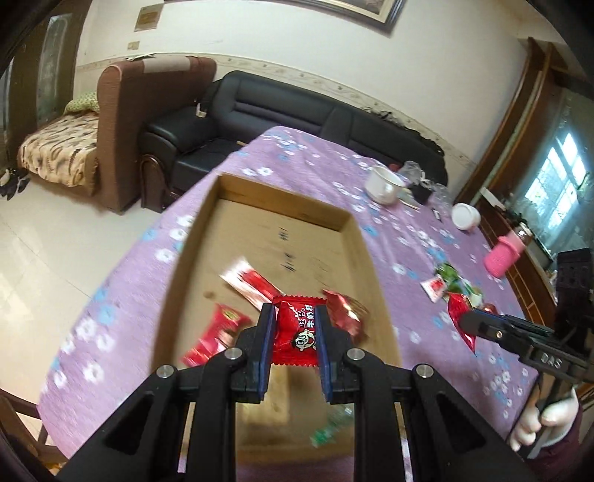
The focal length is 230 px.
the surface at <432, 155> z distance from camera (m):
1.367
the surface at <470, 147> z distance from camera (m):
1.396
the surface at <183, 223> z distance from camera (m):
0.249
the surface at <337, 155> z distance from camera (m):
0.620
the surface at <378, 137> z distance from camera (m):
1.344
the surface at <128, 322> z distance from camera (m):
0.150
